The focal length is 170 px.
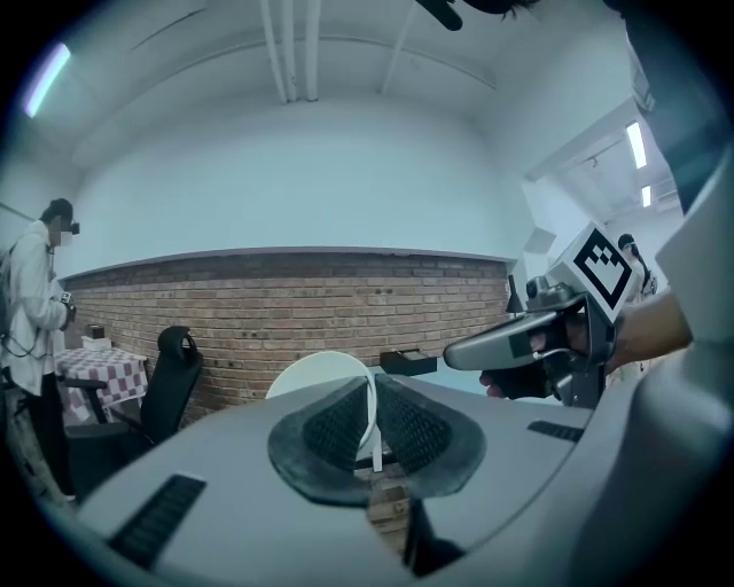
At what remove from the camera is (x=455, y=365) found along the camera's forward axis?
0.139 metres

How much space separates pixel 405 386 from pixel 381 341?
0.934 metres

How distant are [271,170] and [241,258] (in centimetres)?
56.5

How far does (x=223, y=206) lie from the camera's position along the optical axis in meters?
0.763

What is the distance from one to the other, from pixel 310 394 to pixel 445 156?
164.4cm

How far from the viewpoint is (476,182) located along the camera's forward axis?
3.701 ft

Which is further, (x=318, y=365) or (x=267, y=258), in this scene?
(x=267, y=258)

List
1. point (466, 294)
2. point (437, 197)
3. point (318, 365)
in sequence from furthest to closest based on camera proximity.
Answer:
point (466, 294) → point (437, 197) → point (318, 365)

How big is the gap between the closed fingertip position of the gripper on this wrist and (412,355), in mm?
873

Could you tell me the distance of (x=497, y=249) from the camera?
1.088m

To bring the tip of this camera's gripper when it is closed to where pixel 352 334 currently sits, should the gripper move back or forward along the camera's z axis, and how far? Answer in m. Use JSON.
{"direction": "forward", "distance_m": 0.855}

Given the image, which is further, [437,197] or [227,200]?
[437,197]

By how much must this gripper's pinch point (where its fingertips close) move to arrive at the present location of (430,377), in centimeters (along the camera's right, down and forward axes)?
(29.1, 36.6, 64.7)

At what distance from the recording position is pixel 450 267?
1138 millimetres

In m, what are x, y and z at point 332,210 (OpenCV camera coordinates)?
(-0.199, -0.440, 0.878)

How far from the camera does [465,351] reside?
13.4 cm

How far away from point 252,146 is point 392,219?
1085 mm

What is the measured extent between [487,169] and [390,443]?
196.5 cm

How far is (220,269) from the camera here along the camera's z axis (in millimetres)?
852

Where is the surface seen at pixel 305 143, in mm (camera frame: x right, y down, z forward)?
(-413, -969, 893)

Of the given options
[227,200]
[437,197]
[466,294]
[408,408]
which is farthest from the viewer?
[466,294]

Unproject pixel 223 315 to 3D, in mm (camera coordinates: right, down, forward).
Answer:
(-849, 144, 830)

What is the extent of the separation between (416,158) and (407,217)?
1.734 ft

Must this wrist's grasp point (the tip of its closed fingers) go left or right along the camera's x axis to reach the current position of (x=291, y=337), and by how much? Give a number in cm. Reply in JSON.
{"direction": "left", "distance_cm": 43.5}

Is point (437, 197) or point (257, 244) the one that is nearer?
point (257, 244)

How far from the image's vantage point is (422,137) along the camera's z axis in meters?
1.080

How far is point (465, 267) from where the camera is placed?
116.4cm
